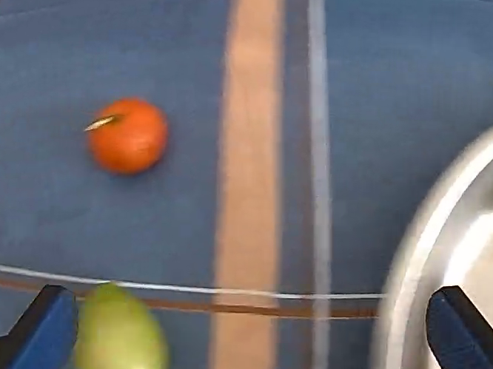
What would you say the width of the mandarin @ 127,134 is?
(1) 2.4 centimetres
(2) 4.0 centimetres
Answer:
(2)
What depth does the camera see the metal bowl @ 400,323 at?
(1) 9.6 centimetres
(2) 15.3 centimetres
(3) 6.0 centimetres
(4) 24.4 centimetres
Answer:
(2)
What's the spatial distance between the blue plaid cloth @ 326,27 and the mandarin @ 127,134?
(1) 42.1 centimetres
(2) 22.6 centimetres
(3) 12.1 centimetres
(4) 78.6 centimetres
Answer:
(3)
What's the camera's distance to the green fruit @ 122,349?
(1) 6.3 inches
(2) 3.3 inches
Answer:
(1)
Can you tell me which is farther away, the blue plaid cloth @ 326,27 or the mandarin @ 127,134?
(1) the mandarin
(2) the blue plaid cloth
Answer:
(2)
